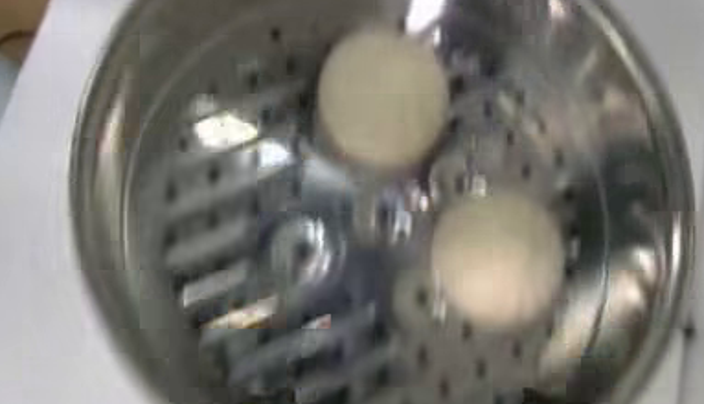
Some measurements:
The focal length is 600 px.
What distance separates the spot at pixel (140, 180) from the camera?
32.6 centimetres.
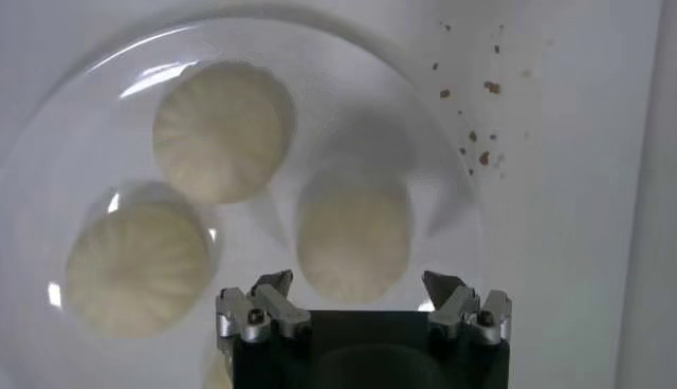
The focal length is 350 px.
What distance separates the spot at pixel (324, 293) from the camera?
26.0 centimetres.
